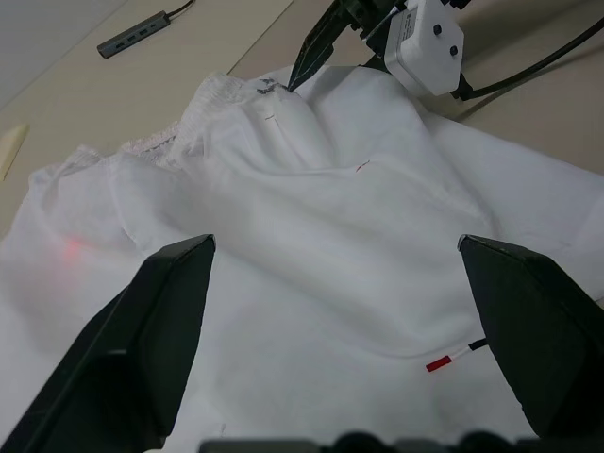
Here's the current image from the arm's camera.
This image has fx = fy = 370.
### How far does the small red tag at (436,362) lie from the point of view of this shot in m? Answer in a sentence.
I'd estimate 0.180 metres.

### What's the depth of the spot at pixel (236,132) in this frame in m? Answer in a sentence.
It's 0.278 metres away.

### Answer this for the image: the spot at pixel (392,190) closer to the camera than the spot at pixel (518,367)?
No.

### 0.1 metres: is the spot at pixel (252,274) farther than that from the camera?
Yes.

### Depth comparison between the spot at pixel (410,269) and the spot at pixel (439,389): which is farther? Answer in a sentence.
The spot at pixel (410,269), it's more distant.

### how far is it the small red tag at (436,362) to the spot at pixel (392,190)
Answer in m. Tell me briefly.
0.098 metres

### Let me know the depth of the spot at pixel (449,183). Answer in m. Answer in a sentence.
Its depth is about 0.211 metres.

